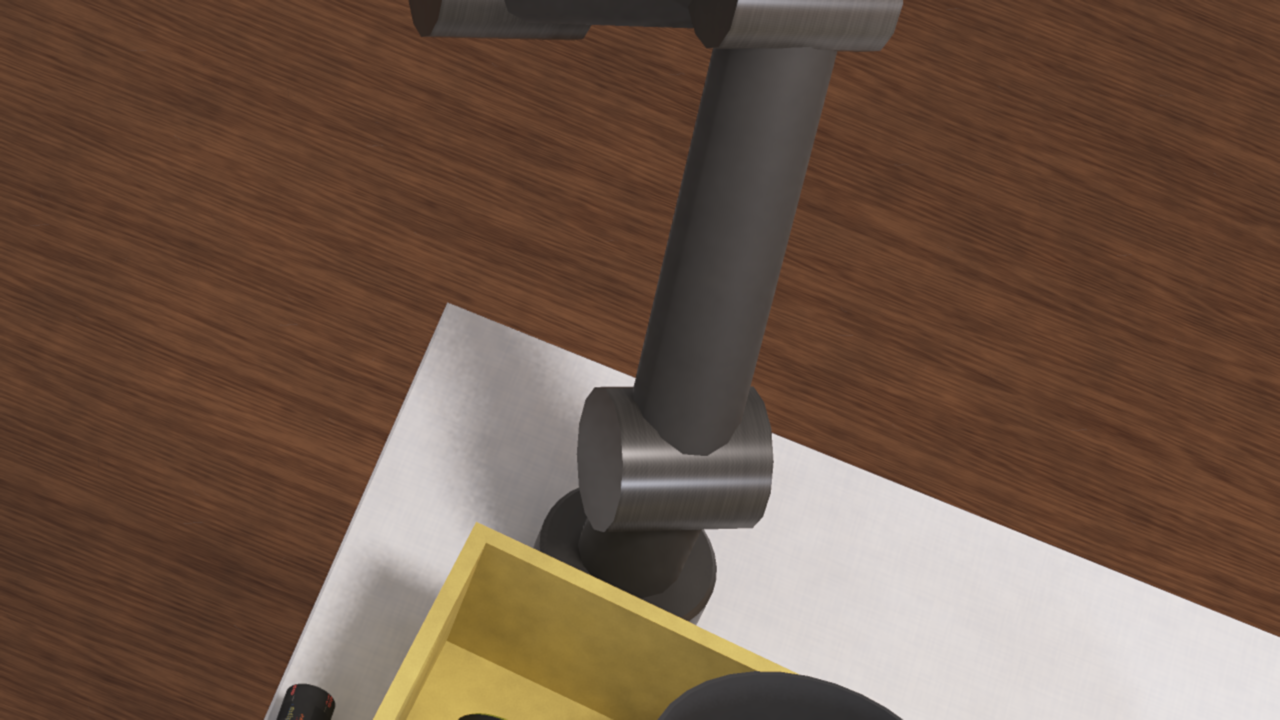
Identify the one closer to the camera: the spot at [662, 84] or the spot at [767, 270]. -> the spot at [767, 270]
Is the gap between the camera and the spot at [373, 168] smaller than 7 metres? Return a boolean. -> true
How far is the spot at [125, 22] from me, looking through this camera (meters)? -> approximately 3.70 metres
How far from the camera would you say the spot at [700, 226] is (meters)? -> approximately 2.08 metres
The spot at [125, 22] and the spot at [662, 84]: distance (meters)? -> approximately 0.61 metres
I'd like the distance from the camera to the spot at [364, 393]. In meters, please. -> approximately 3.48 metres
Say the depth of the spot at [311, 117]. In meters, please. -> approximately 3.69 metres
